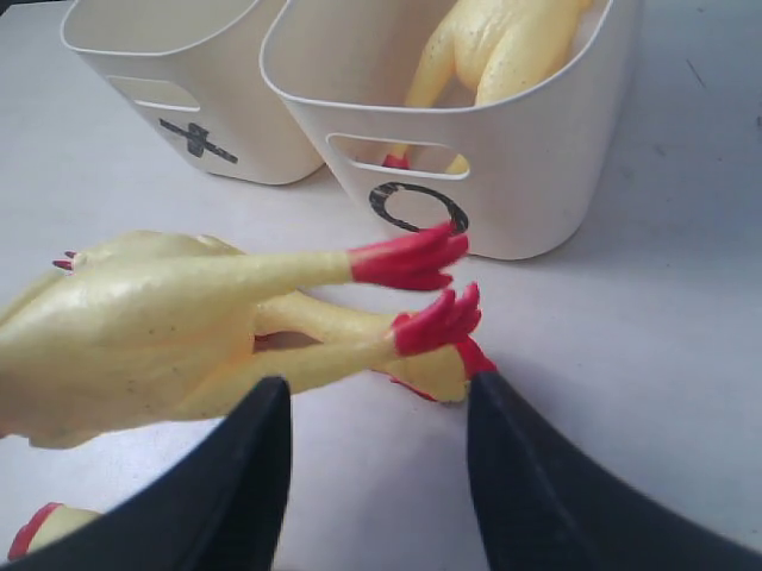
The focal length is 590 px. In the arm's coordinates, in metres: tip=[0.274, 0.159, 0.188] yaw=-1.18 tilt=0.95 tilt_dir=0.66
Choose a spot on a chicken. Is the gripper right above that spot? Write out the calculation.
Chicken: pixel (133, 339)
Spot straight below the gripper: (514, 536)
Gap right in the image ≈ -0.093 m
Gap up in the image ≈ 0.042 m
Image right, in the arm's axes = (cos(yaw), sin(yaw)) = (cos(-1.18), sin(-1.18)) = (0.381, -0.925)
Image up, in the arm's axes = (-sin(yaw), cos(yaw)) = (0.925, 0.381)
Move = gap right × image right + gap up × image up = -0.093 × (0.381, -0.925) + 0.042 × (0.925, 0.381) = (0.003, 0.102) m
New position = tip + move = (0.274, 0.159) + (0.003, 0.102) = (0.277, 0.261) m
Distance to move = √(0.003² + 0.102²) = 0.102 m
Lined up (within 0.02 m)? 0.102 ≥ 0.02, so no
